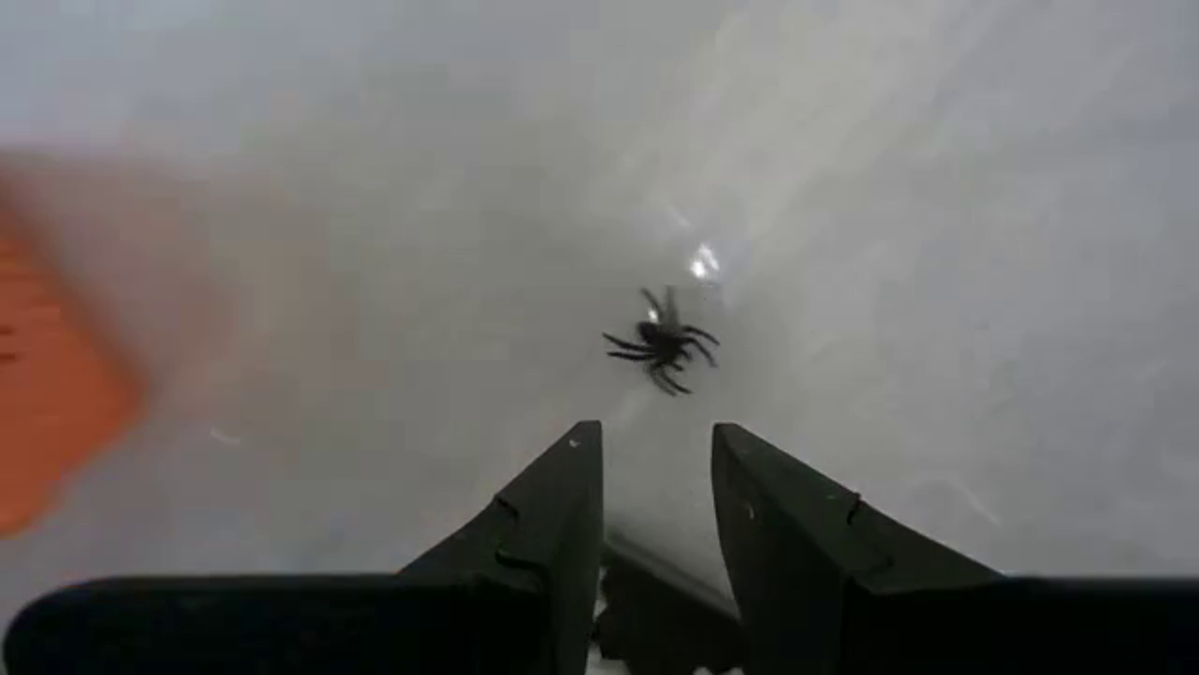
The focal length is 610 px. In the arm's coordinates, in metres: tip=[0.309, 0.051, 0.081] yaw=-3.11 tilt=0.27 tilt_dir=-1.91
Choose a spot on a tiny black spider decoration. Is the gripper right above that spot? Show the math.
Tiny black spider decoration: pixel (667, 334)
Spot straight below the gripper: (611, 376)
Error right in the image ≈ 0.018 m
Error up in the image ≈ 0.013 m
Image right, in the arm's axes = (cos(yaw), sin(yaw)) = (cos(-3.11), sin(-3.11)) = (-1.000, -0.032)
Image up, in the arm's axes = (-sin(yaw), cos(yaw)) = (0.032, -1.000)
Move = error right · image right + error up · image up = 0.018 · (-1.000, -0.032) + 0.013 · (0.032, -1.000) = (-0.018, -0.014) m
Target = tip + move = (0.309, 0.051) + (-0.018, -0.014) = (0.291, 0.037) m
Length of the move = √((-0.018)² + (-0.014)²) = 0.023 m
Lined up (within 0.02 m)? 0.023 ≥ 0.02, so no
